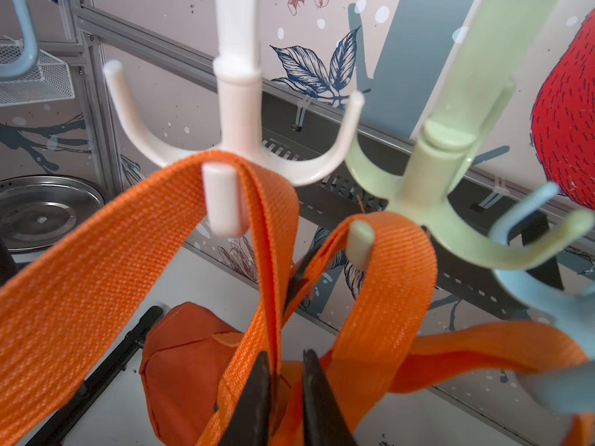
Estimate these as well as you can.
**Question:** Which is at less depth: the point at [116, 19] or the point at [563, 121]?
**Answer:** the point at [563, 121]

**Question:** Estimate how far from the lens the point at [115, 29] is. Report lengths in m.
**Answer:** about 0.421 m

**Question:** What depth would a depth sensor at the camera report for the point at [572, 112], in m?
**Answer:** about 0.317 m

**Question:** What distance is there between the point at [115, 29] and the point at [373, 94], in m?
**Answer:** about 0.457 m

